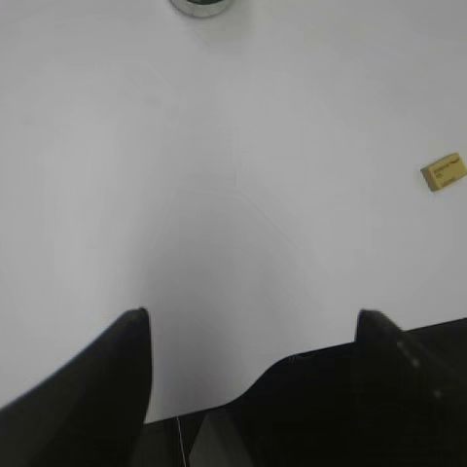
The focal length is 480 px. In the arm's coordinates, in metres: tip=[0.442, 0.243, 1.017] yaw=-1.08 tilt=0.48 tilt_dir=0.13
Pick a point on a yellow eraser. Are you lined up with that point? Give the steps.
Yellow eraser: at (449, 169)
Where the gripper would land: (186, 284)
Error right in the image ≈ 0.214 m
Error up in the image ≈ 0.095 m
Image right, in the arm's axes = (cos(yaw), sin(yaw)) = (cos(-1.08), sin(-1.08)) = (0.471, -0.882)
Image up, in the arm's axes = (-sin(yaw), cos(yaw)) = (0.882, 0.471)
Move = error right × image right + error up × image up = 0.214 × (0.471, -0.882) + 0.095 × (0.882, 0.471) = (0.185, -0.144) m
Goal = tip + move = (0.442, 0.243) + (0.185, -0.144) = (0.627, 0.099) m
Length of the move = √(0.185² + (-0.144)²) = 0.234 m
Lined up (within 0.02 m)? 0.234 ≥ 0.02, so no
